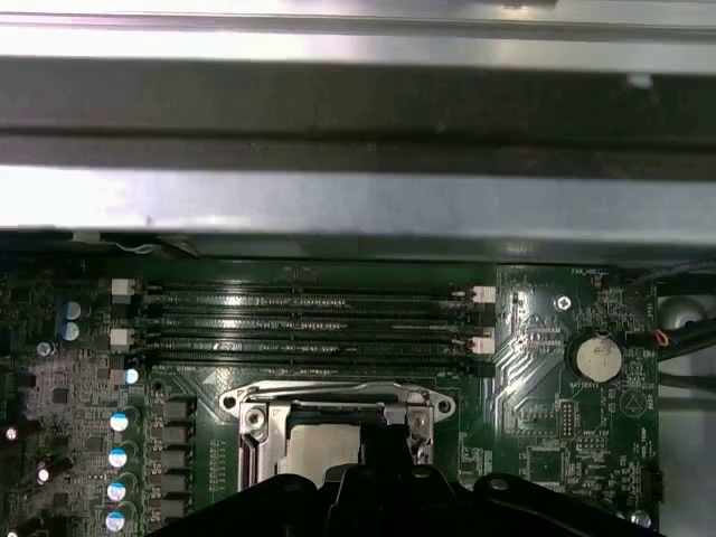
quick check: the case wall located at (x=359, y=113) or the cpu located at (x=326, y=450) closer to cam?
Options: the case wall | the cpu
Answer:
the case wall
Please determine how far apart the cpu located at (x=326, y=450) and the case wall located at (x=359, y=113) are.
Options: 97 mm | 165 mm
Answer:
165 mm
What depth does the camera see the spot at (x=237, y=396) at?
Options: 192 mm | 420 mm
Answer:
192 mm
